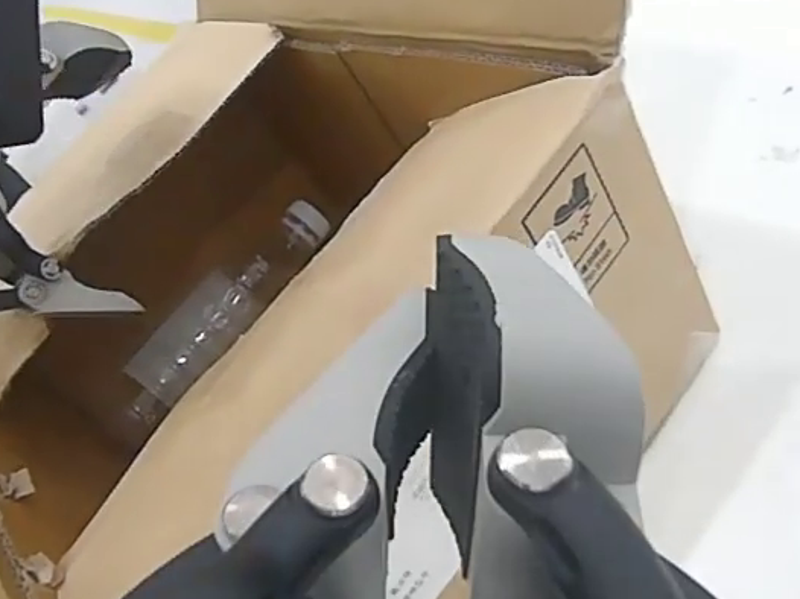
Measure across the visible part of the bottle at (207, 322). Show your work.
Real span: about 16.8 cm
Edge pixels: (120, 418), (314, 207)
Span in the image = sqrt((314 - 120)^2 + (418 - 207)^2) = 287 px
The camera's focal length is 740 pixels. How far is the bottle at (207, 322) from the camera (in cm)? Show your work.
Depth = focal length * real span / span in the image = 740 * 16.8 / 287 = 43.3 cm
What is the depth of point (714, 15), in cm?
45.8
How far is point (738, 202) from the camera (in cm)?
37.0
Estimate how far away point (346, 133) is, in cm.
38.6
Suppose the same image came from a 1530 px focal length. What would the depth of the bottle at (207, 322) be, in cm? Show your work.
Depth = focal length * real span / span in the image = 1530 * 16.8 / 287 = 89.6 cm
